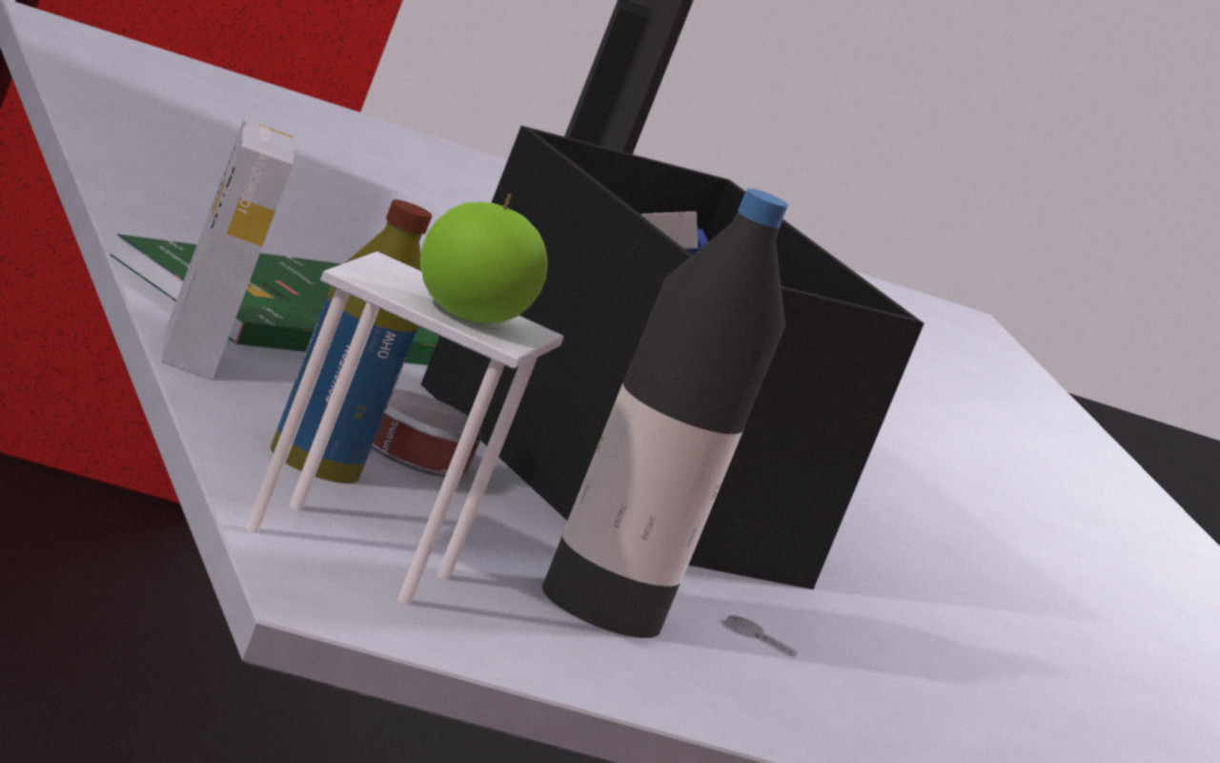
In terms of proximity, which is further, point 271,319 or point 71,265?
point 71,265

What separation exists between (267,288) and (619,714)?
723 mm

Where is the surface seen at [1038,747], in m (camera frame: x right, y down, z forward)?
(0.304, 0.259, 3.050)

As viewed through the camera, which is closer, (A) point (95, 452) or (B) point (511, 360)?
(B) point (511, 360)

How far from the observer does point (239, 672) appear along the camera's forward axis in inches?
199.81

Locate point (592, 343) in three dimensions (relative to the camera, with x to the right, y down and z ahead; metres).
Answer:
(-0.013, -0.028, 3.156)

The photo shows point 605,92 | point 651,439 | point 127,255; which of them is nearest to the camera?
point 651,439

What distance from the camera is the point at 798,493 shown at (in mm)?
3171

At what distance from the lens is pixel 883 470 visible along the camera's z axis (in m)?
3.64

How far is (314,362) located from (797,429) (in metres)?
0.48

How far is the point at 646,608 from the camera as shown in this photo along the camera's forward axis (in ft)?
9.61

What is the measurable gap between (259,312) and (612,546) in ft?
1.62

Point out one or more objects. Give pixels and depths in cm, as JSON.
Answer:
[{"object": "box", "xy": [228, 249], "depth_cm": 311.1}, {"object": "bottle", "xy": [674, 428], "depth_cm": 289.0}]

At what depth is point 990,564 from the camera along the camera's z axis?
348.5 cm

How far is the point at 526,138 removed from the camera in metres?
3.28

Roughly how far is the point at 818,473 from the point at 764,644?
7.32 inches

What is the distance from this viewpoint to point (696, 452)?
2.90 m

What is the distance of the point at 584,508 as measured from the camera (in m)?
2.93
